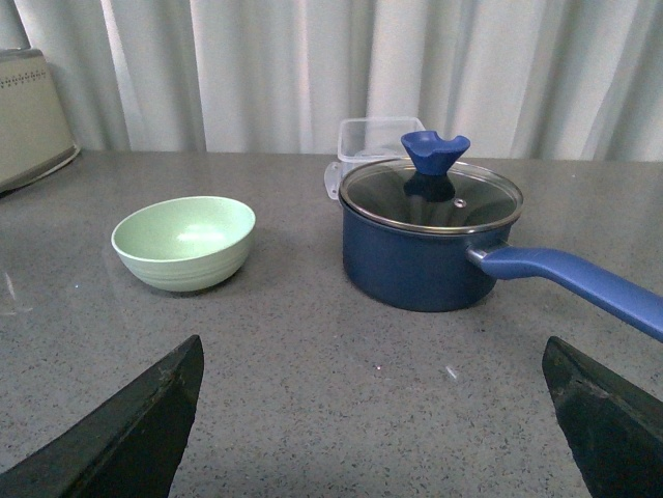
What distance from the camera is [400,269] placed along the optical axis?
352 millimetres

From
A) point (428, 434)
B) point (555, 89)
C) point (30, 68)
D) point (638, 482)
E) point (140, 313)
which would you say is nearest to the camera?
point (638, 482)

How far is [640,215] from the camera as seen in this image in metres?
0.55

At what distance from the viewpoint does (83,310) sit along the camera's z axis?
0.38 metres

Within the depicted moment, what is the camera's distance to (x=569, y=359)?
9.0 cm

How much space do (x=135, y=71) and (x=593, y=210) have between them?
2.456 feet

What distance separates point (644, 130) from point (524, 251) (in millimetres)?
648

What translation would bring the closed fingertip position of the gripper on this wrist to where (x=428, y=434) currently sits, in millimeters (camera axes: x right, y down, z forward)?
(55, 95, 167)

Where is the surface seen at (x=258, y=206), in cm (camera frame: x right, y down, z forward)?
(-10.1, -6.5, 57.0)

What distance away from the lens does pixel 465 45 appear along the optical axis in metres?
0.68

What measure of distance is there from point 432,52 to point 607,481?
0.72 m

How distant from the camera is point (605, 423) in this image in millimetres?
80

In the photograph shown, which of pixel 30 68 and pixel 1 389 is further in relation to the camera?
pixel 30 68

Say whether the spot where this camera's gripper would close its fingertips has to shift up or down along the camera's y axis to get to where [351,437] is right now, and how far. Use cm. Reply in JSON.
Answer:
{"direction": "down", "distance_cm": 9.6}

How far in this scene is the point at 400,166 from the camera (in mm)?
430

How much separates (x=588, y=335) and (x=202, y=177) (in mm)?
567

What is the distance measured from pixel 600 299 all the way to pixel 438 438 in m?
0.13

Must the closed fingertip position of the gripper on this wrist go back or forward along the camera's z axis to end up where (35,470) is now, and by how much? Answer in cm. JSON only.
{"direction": "back", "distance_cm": 4.1}

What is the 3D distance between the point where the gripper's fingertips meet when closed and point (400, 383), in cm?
22.0

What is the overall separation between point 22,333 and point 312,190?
392 millimetres

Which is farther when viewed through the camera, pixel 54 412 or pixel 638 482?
pixel 54 412

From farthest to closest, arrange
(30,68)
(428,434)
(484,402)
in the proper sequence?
(30,68)
(484,402)
(428,434)

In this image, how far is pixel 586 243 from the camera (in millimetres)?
484

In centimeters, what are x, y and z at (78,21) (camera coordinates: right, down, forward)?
(-42.3, -38.7, 68.1)

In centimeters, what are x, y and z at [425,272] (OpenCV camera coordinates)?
(7.8, 1.6, 34.6)

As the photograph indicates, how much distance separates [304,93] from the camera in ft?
2.35

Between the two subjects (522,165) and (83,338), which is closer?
(83,338)
